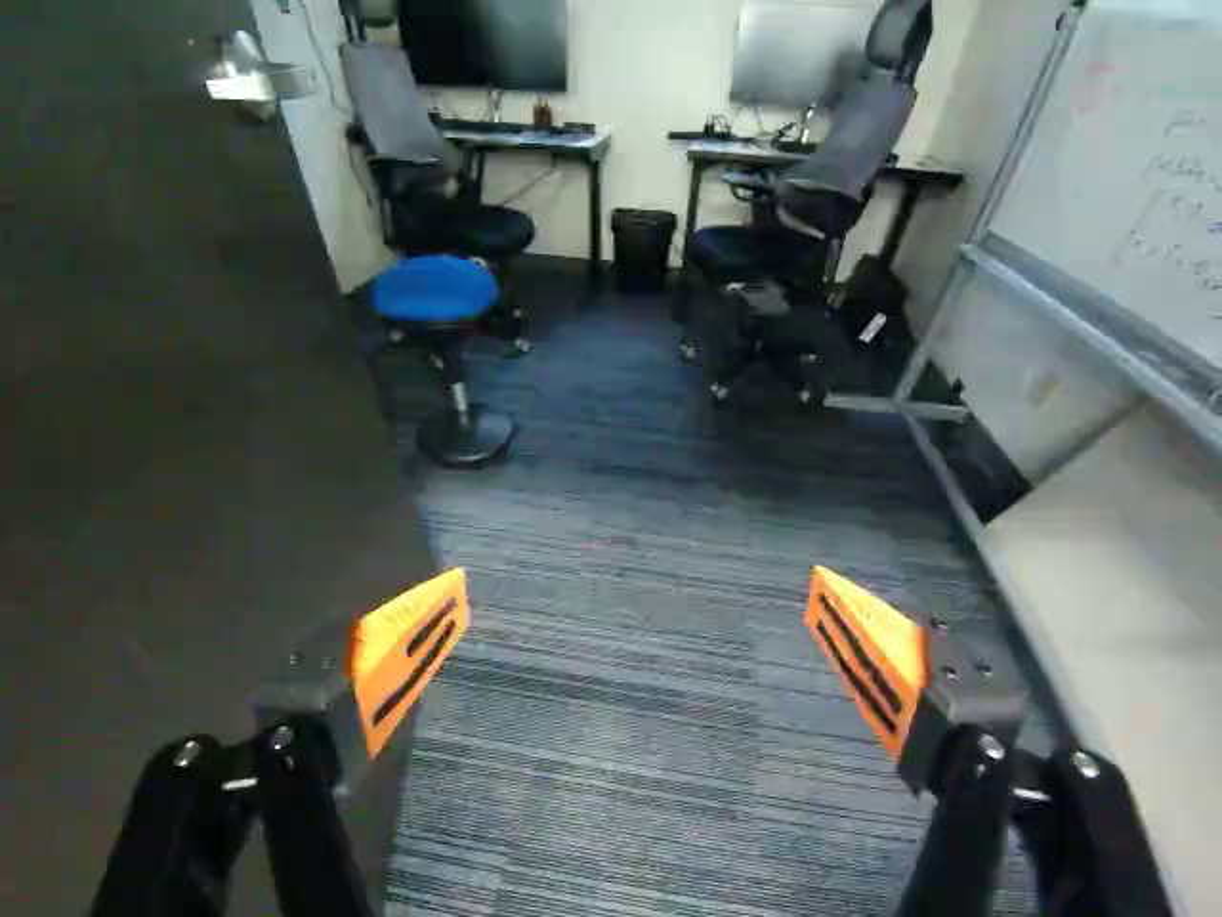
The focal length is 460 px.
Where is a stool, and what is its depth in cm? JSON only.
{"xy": [430, 300], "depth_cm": 117.2}
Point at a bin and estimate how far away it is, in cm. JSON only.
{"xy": [642, 234], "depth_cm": 254.5}
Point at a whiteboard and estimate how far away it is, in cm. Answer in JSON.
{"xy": [1114, 195], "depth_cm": 91.4}
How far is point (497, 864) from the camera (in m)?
0.768
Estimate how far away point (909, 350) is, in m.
2.266
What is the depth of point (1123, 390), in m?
1.125
